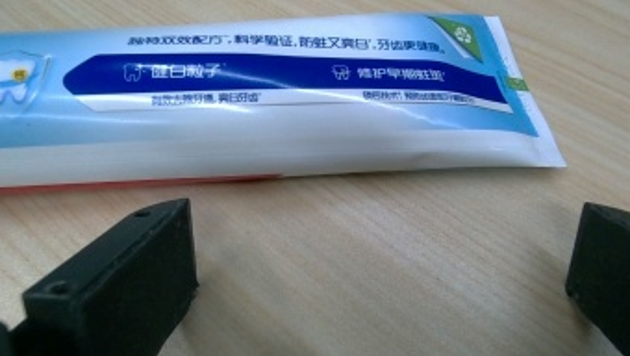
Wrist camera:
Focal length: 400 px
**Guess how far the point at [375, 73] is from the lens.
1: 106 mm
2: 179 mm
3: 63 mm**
1

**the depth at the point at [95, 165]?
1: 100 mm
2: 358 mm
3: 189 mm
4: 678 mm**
1

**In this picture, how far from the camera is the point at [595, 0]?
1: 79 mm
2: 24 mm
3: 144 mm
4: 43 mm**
3

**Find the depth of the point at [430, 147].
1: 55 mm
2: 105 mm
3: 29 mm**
2

